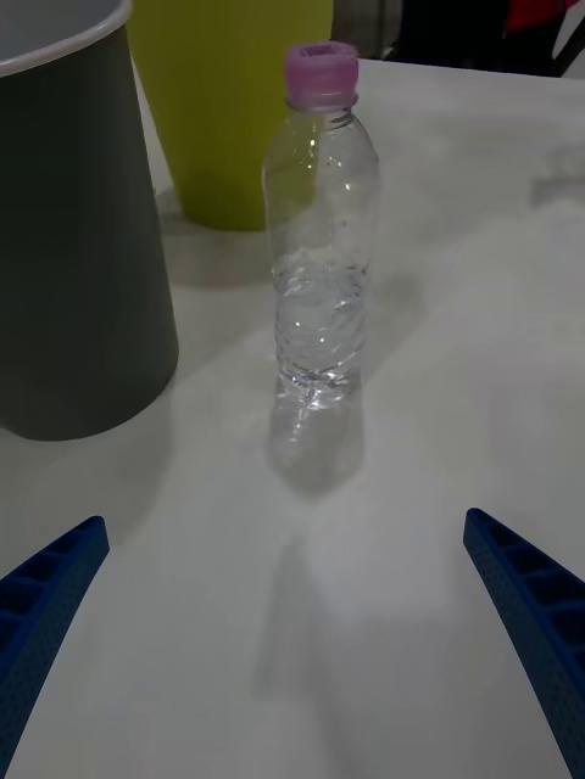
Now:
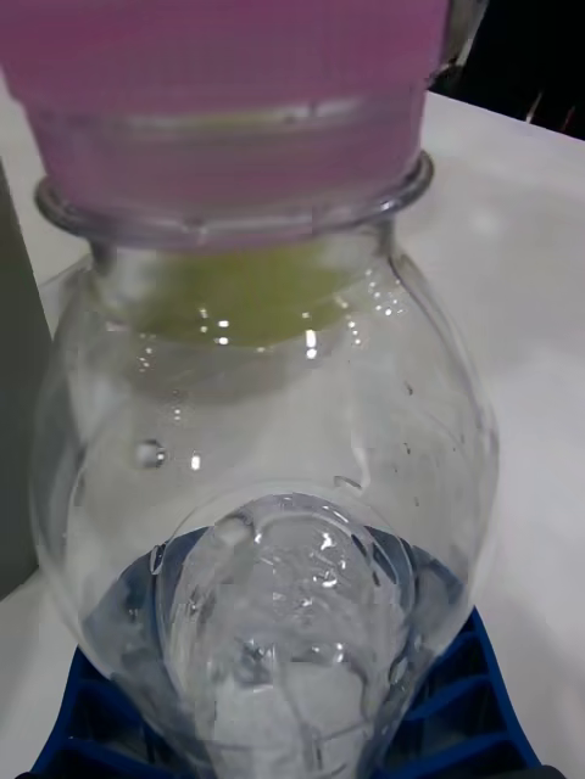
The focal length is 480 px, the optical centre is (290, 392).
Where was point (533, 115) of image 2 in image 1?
[471, 63]
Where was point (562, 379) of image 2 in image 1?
[509, 232]
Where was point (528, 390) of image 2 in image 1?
[484, 242]
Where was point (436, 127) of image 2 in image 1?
[384, 83]
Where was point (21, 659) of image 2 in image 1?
[169, 430]
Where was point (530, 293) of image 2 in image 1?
[478, 183]
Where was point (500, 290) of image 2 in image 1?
[453, 185]
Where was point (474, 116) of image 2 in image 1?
[414, 69]
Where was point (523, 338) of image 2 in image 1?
[476, 212]
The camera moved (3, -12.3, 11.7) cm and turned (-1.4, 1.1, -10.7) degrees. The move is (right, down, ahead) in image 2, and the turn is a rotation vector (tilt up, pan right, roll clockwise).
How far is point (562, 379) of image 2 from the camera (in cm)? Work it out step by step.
Same point in image 1: (509, 232)
Lens distortion: small
Without the rotation = (509, 232) rotated by (1.4, -1.1, 10.7) degrees = (526, 263)
Disparity in y = 263 - 379 = -116 px
Pixels from centre = 263 - 392 = -129 px
Depth = (focal length * move down - pixels from centre * move ahead) / disparity = (480 * (-12.3) - (-129) * 11.7) / (-116) = (-5904 - (-1509.3)) / (-116) = -4394.7 / (-116) = 37.9 cm
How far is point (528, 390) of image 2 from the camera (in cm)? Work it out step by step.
Same point in image 1: (484, 242)
Lens distortion: small
Without the rotation = (484, 242) rotated by (1.4, -1.1, 10.7) degrees = (500, 268)
Disparity in y = 268 - 390 = -122 px
Pixels from centre = 268 - 392 = -124 px
Depth = (focal length * move down - pixels from centre * move ahead) / disparity = (480 * (-12.3) - (-124) * 11.7) / (-122) = (-5904 - (-1450.8)) / (-122) = -4453.2 / (-122) = 36.5 cm
